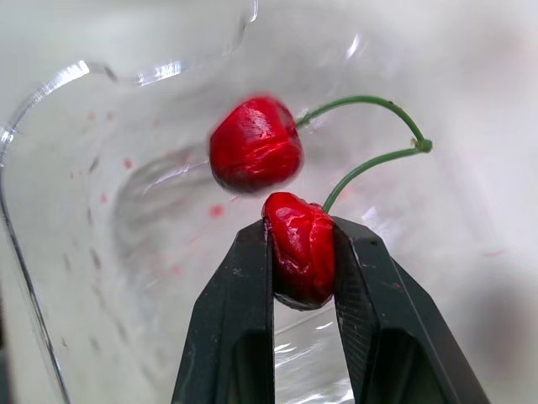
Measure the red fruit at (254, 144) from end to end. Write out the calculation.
Actual span: about 2.8 cm
Edges: (210, 157), (296, 132)
Span in pixels = sqrt((296 - 210)^2 + (157 - 132)^2) = 90 px
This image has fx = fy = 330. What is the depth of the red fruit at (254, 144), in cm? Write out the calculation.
Depth = focal length * actual span / span in pixels = 330 * 2.8 / 90 = 10.3 cm
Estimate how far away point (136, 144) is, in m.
0.189
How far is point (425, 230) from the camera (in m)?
0.189
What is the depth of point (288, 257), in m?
0.081
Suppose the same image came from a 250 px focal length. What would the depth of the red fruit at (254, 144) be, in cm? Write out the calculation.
Depth = focal length * actual span / span in pixels = 250 * 2.8 / 90 = 7.8 cm
